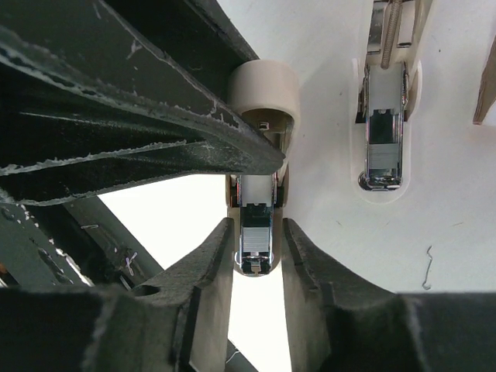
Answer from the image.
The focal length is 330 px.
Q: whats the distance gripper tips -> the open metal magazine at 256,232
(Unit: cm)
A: The distance separating the open metal magazine at 256,232 from the fingertips is 0.7 cm.
